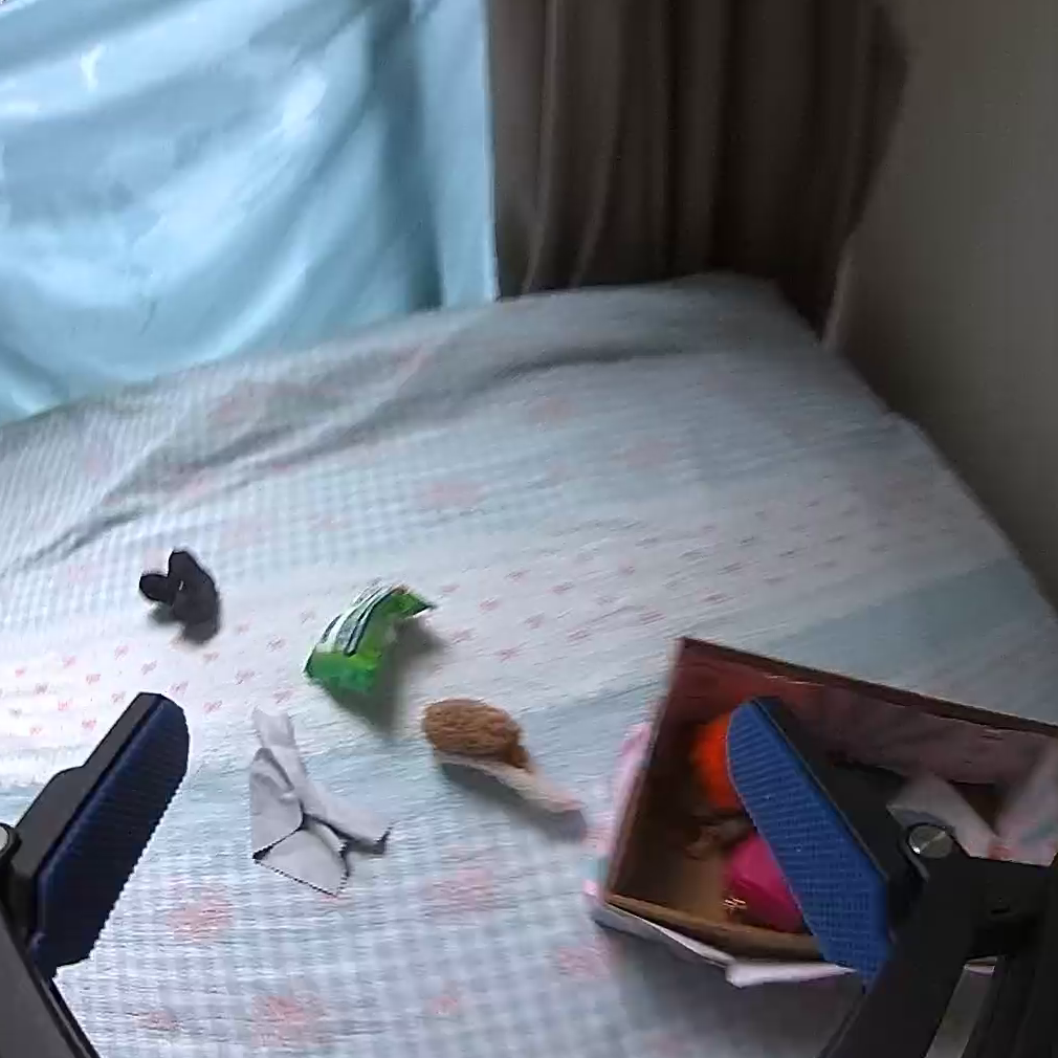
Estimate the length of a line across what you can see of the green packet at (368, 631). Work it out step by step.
True size ≈ 9.6 cm
Edges: (327, 688), (401, 587)
Size in the image = √((401 - 327)² + (688 - 587)²) = 125 px
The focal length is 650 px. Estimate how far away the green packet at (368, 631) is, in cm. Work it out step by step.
Depth = focal length · true size / size in the image = 650 · 9.6 / 125 = 49.9 cm
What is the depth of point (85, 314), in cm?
87.7
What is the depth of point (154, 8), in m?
0.59
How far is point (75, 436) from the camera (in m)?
0.72
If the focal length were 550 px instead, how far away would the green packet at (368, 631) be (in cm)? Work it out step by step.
Depth = focal length · true size / size in the image = 550 · 9.6 / 125 = 42.2 cm
